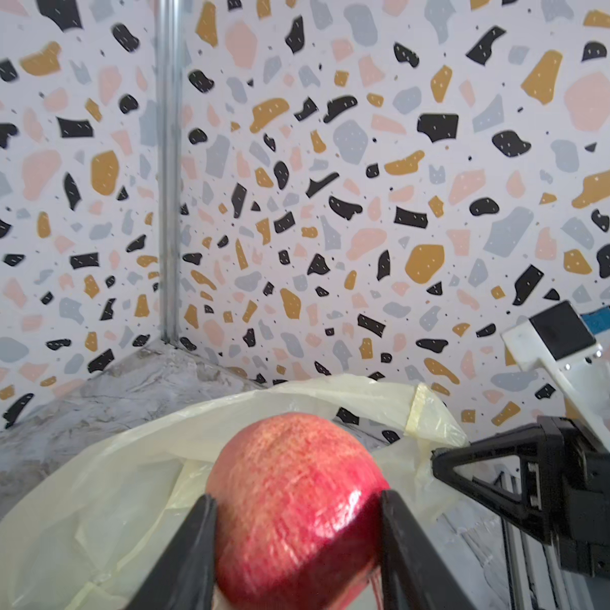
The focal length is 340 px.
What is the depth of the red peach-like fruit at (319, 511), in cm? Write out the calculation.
Real size ≈ 4.1 cm
Edges: (217, 511), (380, 511)
Size in the image = 380 - 217 = 163 px
Depth = focal length × real size / size in the image = 340 × 4.1 / 163 = 8.6 cm
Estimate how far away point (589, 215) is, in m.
0.459
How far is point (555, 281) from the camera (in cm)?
49.6
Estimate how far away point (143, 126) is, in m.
0.586
